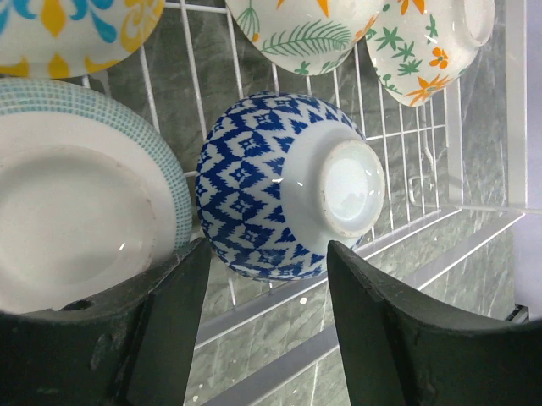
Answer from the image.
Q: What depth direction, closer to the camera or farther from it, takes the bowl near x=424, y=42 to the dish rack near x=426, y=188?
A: Farther
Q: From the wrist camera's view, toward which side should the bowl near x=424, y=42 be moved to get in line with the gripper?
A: Left
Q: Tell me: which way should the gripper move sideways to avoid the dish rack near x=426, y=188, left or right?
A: Left
